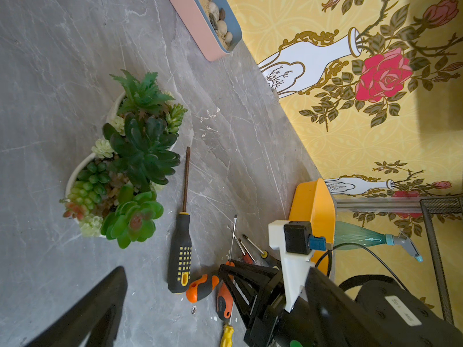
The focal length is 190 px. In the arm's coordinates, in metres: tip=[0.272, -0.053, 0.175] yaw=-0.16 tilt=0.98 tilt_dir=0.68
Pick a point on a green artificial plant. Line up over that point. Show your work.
Green artificial plant: at (129, 225)
Where the gripper would land: (120, 245)
Gap right in the image ≈ 0.002 m
Gap up in the image ≈ 0.017 m
Image right, in the arm's axes = (cos(yaw), sin(yaw)) = (cos(-0.16), sin(-0.16)) = (0.987, -0.159)
Image up, in the arm's axes = (-sin(yaw), cos(yaw)) = (0.159, 0.987)
Move = gap right × image right + gap up × image up = 0.002 × (0.987, -0.159) + 0.017 × (0.159, 0.987) = (0.005, 0.016) m
New position = tip + move = (0.272, -0.053) + (0.005, 0.016) = (0.277, -0.037) m
Distance to move = √(0.005² + 0.016²) = 0.017 m
Already lined up (within 0.02 m)? 0.017 < 0.02, so yes
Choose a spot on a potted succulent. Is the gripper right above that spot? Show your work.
Potted succulent: at (114, 183)
Where the gripper would land: (120, 245)
Gap right in the image ≈ -0.009 m
Gap up in the image ≈ 0.054 m
Image right, in the arm's axes = (cos(yaw), sin(yaw)) = (cos(-0.16), sin(-0.16)) = (0.987, -0.159)
Image up, in the arm's axes = (-sin(yaw), cos(yaw)) = (0.159, 0.987)
Move = gap right × image right + gap up × image up = -0.009 × (0.987, -0.159) + 0.054 × (0.159, 0.987) = (0.000, 0.055) m
New position = tip + move = (0.272, -0.053) + (0.000, 0.055) = (0.272, 0.002) m
Distance to move = √(0.000² + 0.055²) = 0.055 m
Lined up (within 0.02 m)? 0.055 ≥ 0.02, so no
